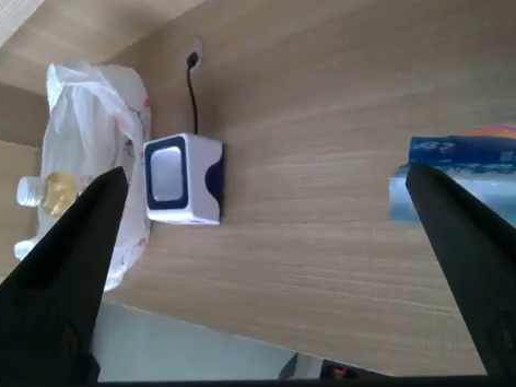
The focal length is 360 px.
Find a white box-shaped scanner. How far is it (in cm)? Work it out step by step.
Pixel: (185, 163)
Edges: (183, 133), (183, 223)
Apparent span = 223 - 133 = 90 px
Physical span ≈ 11.8 cm
Depth = focal length × physical span / apparent span = 360 × 11.8 / 90 = 47.2 cm
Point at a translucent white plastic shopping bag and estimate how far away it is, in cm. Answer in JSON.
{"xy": [97, 131], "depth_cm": 68.2}
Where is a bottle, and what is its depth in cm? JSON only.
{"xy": [51, 192], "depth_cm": 49.6}
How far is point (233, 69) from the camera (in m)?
0.55
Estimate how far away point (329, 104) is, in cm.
43.0
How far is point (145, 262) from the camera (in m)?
0.60
